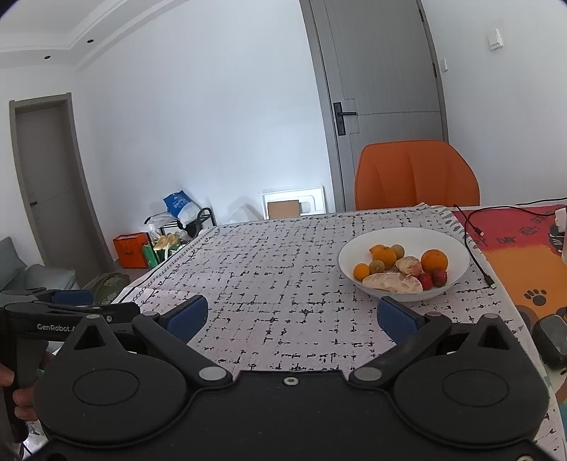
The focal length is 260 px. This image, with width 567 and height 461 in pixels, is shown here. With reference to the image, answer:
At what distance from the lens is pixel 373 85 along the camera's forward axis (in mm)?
1544

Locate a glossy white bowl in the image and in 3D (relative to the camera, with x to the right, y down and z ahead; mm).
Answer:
[454,248], at (261, 23, 366)

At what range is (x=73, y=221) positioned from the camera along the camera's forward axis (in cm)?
202.0

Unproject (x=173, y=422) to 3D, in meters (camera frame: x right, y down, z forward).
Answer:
(-0.023, 0.037, 0.038)

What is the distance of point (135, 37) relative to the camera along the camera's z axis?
159.7 centimetres

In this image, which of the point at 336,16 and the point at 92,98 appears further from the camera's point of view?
the point at 92,98

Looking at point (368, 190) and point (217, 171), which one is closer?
point (368, 190)

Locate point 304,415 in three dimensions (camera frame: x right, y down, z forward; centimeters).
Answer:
(0.3, 3.6, 4.4)

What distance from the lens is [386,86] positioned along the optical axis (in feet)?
5.007

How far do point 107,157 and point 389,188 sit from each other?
2.606 m

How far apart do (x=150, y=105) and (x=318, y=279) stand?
2.261 metres

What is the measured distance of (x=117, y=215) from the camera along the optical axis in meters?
2.371

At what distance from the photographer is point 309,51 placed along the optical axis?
5.011 feet

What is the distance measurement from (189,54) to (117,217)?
1.796 metres

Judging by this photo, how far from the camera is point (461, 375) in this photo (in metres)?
0.048

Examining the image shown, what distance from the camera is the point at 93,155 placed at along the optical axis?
84.41 inches

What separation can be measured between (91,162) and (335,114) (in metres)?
2.515

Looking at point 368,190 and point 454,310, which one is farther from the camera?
point 368,190
